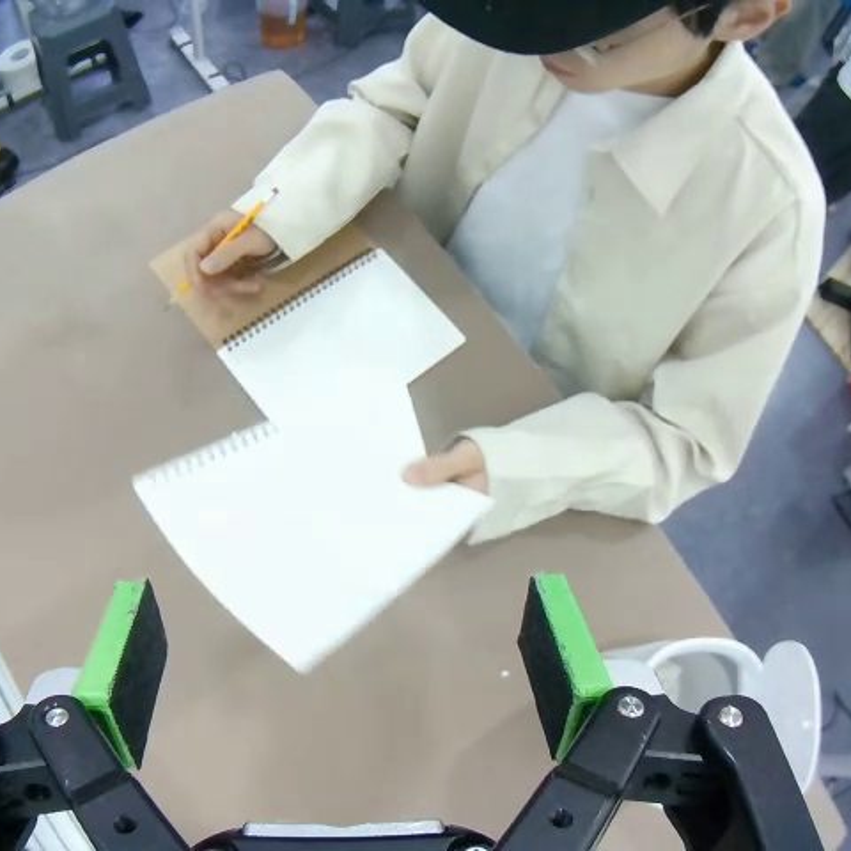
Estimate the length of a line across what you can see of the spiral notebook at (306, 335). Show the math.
True size ~ 20.9 cm
Endpoints: (229, 368), (417, 288)
Apparent size = sqrt((417 - 229)**2 + (368 - 288)**2) = 204 px
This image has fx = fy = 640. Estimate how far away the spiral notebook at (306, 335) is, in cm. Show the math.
Distance = focal length * true size / apparent size = 640 * 20.9 / 204 = 65.6 cm
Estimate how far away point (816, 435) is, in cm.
171.1
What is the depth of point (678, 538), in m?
1.55
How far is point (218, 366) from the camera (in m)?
0.60
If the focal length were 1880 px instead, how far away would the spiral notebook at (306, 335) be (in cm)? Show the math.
Distance = focal length * true size / apparent size = 1880 * 20.9 / 204 = 192.6 cm
